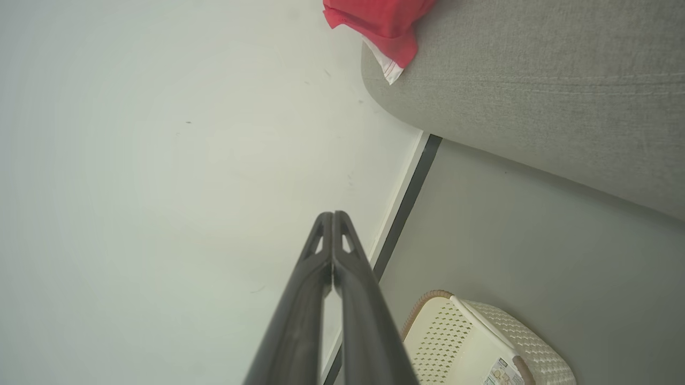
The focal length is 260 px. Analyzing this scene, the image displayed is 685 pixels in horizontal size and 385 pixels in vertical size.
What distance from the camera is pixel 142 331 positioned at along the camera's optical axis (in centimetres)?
67.8

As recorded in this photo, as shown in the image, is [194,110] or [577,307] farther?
[194,110]

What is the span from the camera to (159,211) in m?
0.581

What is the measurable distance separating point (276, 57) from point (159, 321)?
714 mm

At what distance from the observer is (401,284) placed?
0.722 meters

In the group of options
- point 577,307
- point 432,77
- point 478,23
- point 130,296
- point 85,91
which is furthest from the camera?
point 130,296

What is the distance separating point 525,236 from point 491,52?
378 millimetres

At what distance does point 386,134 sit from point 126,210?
24.31 inches

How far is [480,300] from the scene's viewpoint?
0.518 meters

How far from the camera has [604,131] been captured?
0.145 meters

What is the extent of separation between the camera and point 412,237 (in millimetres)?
721

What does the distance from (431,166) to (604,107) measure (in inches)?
22.95

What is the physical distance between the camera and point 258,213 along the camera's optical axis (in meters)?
0.643

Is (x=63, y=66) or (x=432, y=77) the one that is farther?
(x=63, y=66)

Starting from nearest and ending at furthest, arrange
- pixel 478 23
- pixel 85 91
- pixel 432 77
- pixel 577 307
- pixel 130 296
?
1. pixel 478 23
2. pixel 432 77
3. pixel 577 307
4. pixel 85 91
5. pixel 130 296

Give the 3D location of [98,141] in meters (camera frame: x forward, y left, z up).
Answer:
(0.501, 0.482, 0.139)

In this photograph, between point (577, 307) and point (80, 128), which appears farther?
point (80, 128)

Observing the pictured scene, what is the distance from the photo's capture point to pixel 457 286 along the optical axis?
567mm

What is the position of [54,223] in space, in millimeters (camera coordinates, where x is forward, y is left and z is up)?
(530, 613, -24)

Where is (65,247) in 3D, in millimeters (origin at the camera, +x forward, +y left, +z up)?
(554, 613, -77)

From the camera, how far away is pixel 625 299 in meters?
0.330

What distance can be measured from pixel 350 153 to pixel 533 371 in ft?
1.730

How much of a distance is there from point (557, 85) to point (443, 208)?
0.506 m
